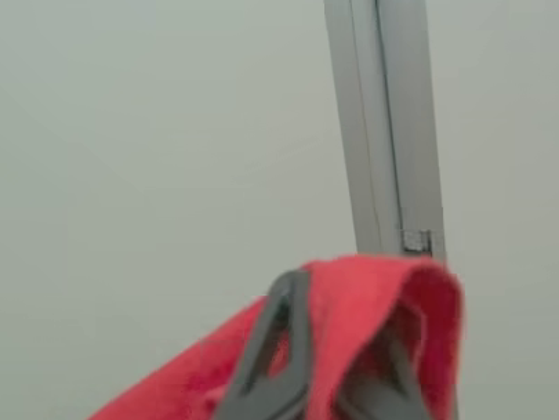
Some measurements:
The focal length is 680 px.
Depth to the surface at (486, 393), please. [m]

0.53 metres

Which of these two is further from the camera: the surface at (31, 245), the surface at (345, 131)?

The surface at (31, 245)

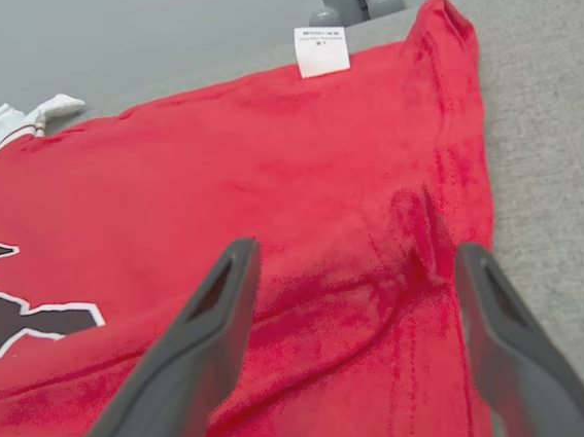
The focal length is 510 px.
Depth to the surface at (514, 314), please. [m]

0.08 metres

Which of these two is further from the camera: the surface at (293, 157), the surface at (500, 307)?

The surface at (293, 157)

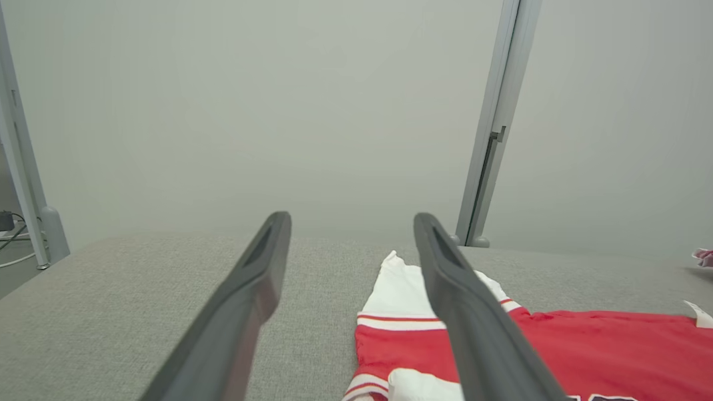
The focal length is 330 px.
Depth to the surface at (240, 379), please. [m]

0.06 metres

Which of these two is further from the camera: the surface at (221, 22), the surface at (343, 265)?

The surface at (221, 22)

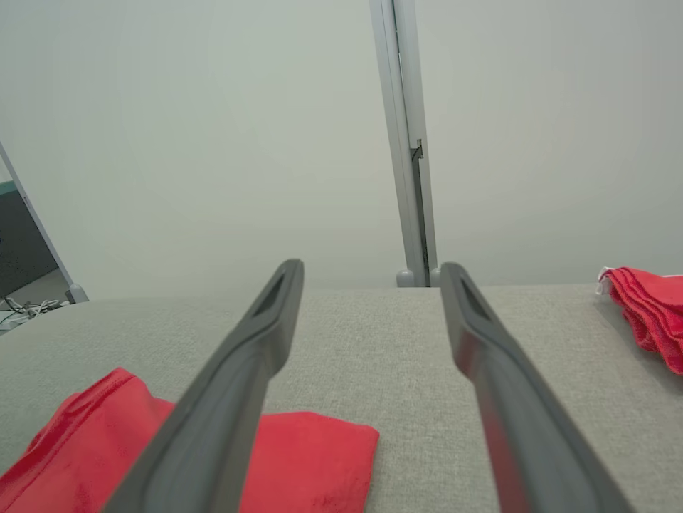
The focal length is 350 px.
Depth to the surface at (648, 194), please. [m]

0.53 metres

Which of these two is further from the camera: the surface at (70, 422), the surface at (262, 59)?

The surface at (262, 59)

